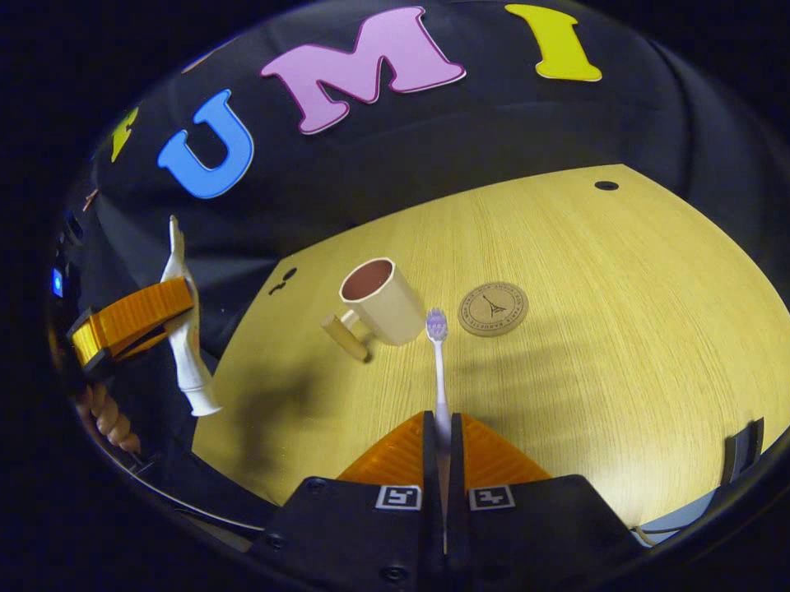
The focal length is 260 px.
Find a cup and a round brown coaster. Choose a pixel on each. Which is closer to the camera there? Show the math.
Cup: at (378, 294), depth ~ 29.1 cm
Round brown coaster: at (494, 305), depth ~ 34.0 cm
Depths: 29.1 < 34.0
Closer: cup
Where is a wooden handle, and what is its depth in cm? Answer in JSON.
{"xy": [334, 327], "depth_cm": 30.3}
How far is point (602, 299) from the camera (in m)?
0.28
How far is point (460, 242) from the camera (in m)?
0.48
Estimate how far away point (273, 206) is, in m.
0.58
